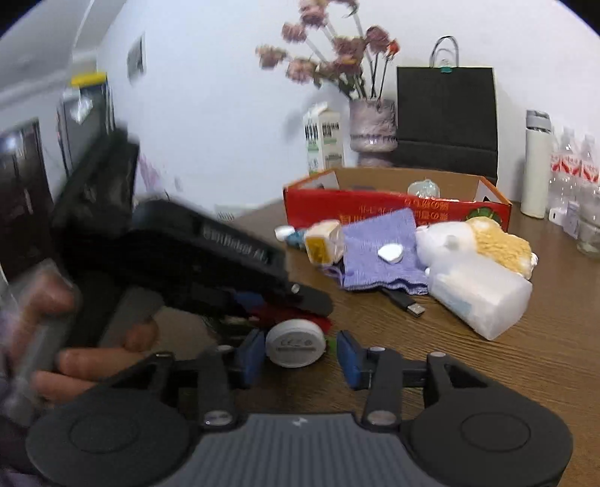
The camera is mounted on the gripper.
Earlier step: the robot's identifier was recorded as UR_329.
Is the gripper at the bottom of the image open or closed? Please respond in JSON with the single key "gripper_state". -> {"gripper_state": "open"}
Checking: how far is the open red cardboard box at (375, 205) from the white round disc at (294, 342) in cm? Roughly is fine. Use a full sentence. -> The open red cardboard box at (375, 205) and the white round disc at (294, 342) are 25 centimeters apart.
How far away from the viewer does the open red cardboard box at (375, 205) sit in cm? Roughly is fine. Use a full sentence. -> From where the picture was taken, the open red cardboard box at (375, 205) is about 35 centimeters away.
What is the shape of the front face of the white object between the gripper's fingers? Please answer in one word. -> Round
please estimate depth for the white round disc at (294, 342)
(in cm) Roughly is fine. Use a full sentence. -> The white round disc at (294, 342) sits 16 centimeters from the camera.
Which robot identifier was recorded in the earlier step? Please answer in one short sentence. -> The recorded robot identifier was UR_329.
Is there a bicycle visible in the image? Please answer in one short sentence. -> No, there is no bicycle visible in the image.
